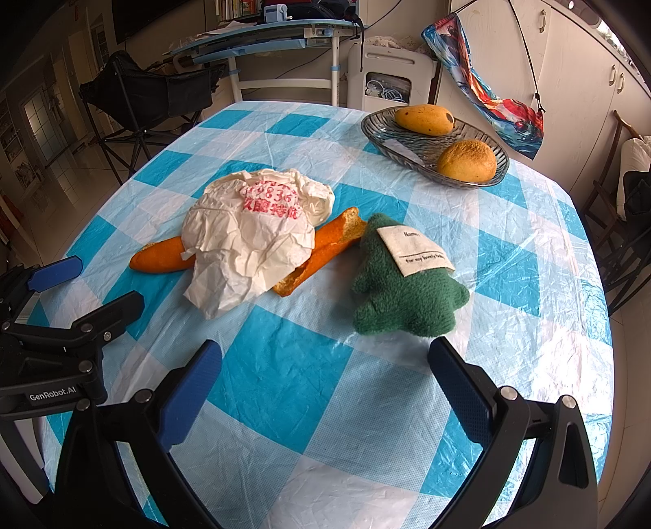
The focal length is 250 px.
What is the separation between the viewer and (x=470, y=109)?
700mm

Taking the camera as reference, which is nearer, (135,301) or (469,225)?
(135,301)

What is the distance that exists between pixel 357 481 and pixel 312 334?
0.072 meters

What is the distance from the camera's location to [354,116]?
0.246 m

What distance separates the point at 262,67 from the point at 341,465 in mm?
1604

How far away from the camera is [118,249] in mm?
146

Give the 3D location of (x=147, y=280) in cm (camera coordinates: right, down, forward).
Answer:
(-11.4, 0.5, 13.1)

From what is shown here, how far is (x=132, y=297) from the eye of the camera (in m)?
0.108

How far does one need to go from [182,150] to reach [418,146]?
9.85 inches

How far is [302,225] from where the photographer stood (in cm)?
11.6

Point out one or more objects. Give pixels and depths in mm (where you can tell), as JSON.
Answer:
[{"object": "mango", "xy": [424, 119], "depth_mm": 201}, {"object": "glass dish", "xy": [407, 141]}, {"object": "round orange fruit", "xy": [467, 160], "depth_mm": 157}, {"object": "cloth label", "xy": [415, 252], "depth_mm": 110}]

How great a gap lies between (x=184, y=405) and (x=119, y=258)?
0.142 metres

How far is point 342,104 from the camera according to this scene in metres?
0.967

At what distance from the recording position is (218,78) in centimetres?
72.5

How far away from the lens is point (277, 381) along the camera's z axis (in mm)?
102

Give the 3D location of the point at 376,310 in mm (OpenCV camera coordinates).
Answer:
(21, 15, 100)

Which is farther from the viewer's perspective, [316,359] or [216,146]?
[216,146]
